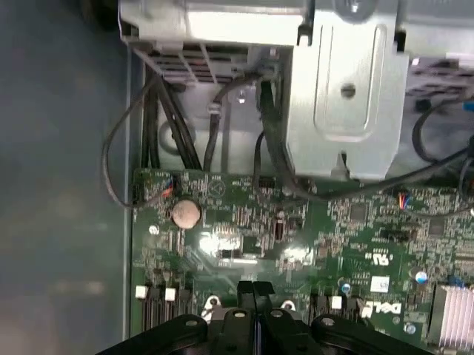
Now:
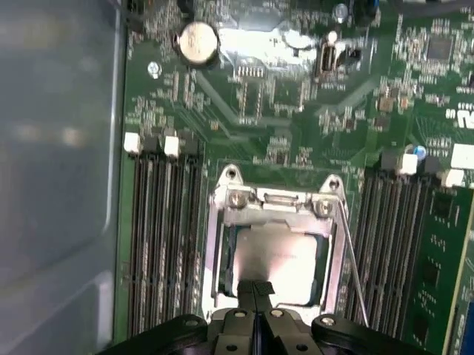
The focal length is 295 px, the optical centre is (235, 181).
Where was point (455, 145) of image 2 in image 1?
[373, 277]
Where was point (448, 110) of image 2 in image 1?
[366, 253]
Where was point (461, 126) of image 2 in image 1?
[376, 263]
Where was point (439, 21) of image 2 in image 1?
[357, 194]
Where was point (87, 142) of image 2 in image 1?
[110, 299]
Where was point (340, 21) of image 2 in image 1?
[288, 194]
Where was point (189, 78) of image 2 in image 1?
[180, 234]
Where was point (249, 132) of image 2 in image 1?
[225, 271]
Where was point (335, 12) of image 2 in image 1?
[284, 189]
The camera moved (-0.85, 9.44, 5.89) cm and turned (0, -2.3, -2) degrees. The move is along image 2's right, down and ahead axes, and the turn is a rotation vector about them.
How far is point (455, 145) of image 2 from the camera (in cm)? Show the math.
Match in image 1: (373, 277)
Lens distortion: small
Corrected for the turn = (373, 277) rotated by (0, 2.3, 2) degrees = (384, 284)
Parallax in y = 284 - 145 = 139 px
Pixels from centre = 284 - 181 = 103 px
Depth = (focal length * move down - pixels from centre * move ahead) / parallax = (295 * 9.44 - 103 * 5.89) / 139 = (2784.8 - 606.67) / 139 = 2178.13 / 139 = 15.7 cm
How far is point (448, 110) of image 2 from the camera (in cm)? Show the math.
Match in image 1: (366, 253)
Lens distortion: small
Corrected for the turn = (366, 253) rotated by (0, 2.3, 2) degrees = (378, 259)
Parallax in y = 259 - 110 = 149 px
Pixels from centre = 259 - 181 = 78 px
Depth = (focal length * move down - pixels from centre * move ahead) / parallax = (295 * 9.44 - 78 * 5.89) / 149 = (2784.8 - 459.42) / 149 = 2325.38 / 149 = 15.6 cm
